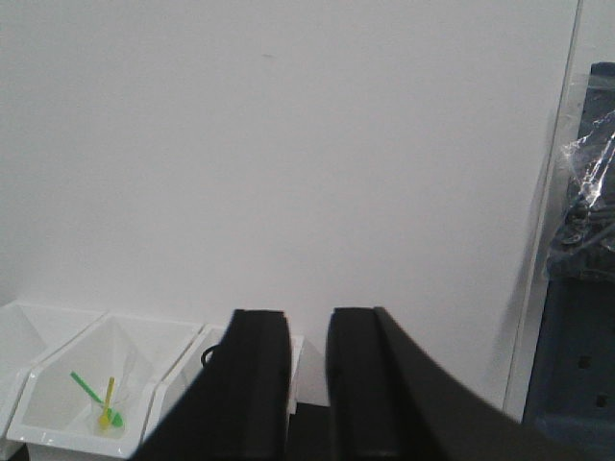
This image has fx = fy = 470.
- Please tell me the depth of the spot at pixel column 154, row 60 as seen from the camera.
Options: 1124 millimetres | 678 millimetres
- 678 millimetres
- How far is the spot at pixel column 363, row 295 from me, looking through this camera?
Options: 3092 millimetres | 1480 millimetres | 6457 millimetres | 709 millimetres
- 709 millimetres
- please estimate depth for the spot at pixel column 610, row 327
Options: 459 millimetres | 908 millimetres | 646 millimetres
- 646 millimetres
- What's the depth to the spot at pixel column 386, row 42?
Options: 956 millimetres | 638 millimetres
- 638 millimetres
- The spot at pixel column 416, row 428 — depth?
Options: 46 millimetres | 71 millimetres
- 71 millimetres
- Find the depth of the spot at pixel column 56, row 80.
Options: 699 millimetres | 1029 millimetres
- 699 millimetres
